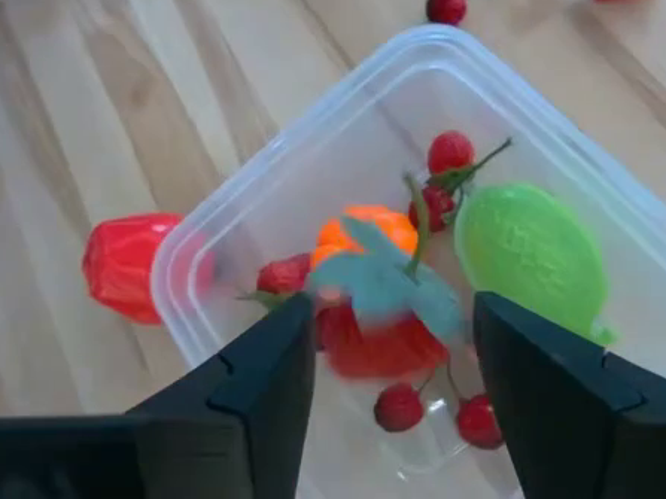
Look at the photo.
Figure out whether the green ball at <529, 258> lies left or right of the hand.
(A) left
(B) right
(B)

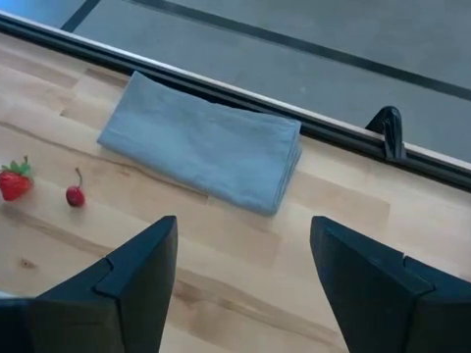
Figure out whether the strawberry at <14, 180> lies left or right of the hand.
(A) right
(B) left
(B)

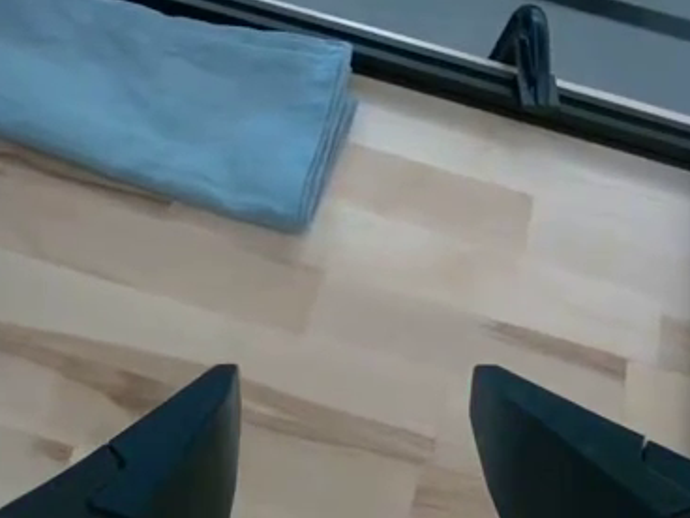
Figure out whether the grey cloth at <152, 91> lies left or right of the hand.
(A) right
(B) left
(B)

